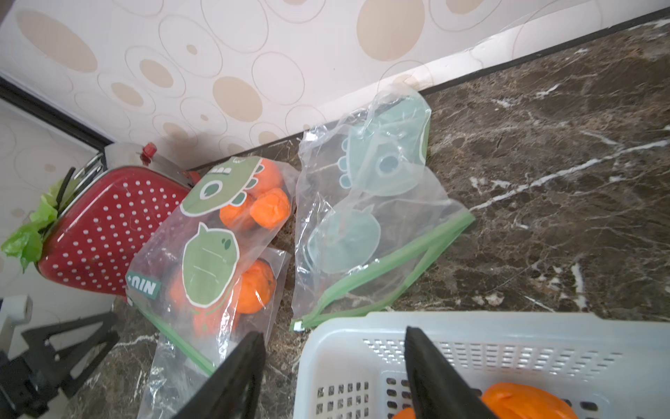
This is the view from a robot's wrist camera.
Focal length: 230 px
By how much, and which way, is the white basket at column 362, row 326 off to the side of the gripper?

2.2cm to the right

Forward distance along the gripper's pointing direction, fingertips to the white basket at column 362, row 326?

~7.1cm

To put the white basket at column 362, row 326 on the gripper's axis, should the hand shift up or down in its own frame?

down

